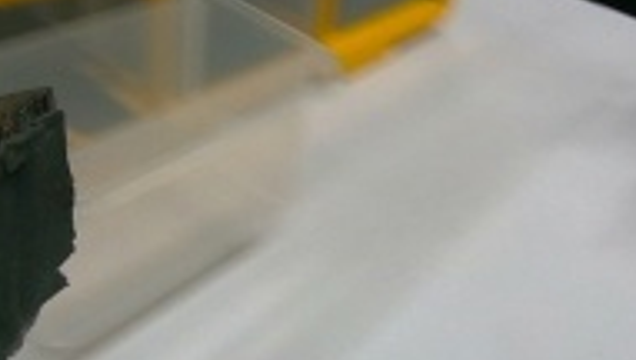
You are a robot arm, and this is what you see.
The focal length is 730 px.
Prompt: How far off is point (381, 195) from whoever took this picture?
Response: I'd estimate 0.366 m.

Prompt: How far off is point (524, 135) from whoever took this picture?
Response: I'd estimate 0.424 m.

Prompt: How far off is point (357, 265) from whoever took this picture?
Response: I'd estimate 0.326 m.

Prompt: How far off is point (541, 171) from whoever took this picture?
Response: I'd estimate 0.398 m.

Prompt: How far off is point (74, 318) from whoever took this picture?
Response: I'd estimate 0.249 m.

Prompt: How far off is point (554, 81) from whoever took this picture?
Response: I'd estimate 0.479 m.

